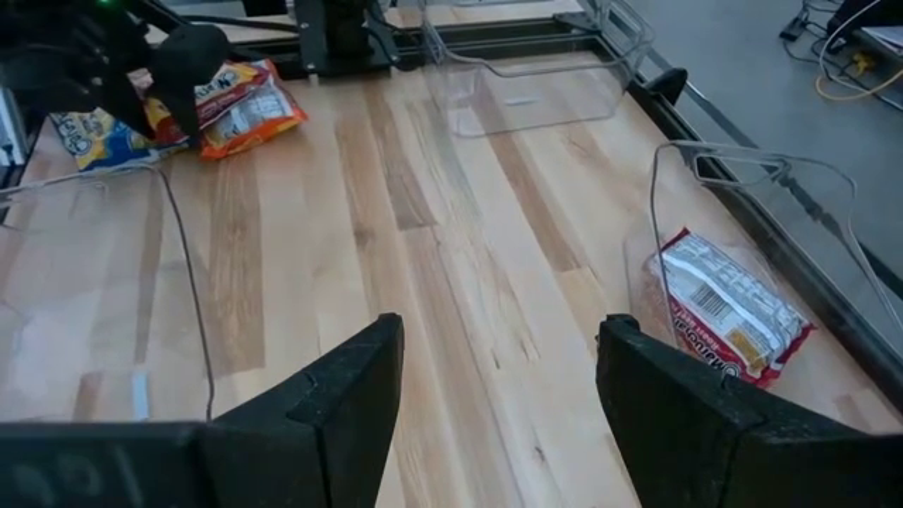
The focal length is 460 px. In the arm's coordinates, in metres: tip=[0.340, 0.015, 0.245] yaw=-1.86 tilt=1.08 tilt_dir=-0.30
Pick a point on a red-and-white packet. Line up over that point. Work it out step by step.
Red-and-white packet: pixel (727, 311)
Spot straight below the gripper: below the picture
Offset right in the picture ≈ 0.206 m
Offset up in the picture ≈ 0.143 m
Picture right, in the arm's axes = (cos(yaw), sin(yaw)) = (cos(-1.86), sin(-1.86)) = (-0.285, -0.958)
Picture up, in the arm's axes = (-sin(yaw), cos(yaw)) = (0.958, -0.285)
Move = offset right * picture right + offset up * picture up = 0.206 * (-0.285, -0.958) + 0.143 * (0.958, -0.285) = (0.078, -0.238) m
Goal = tip + move = (0.340, 0.015) + (0.078, -0.238) = (0.418, -0.223) m
Length of the move = sqrt(0.078^2 + (-0.238)^2) = 0.250 m
Lined up already (within 0.02 m)? 0.250 >= 0.02, so no
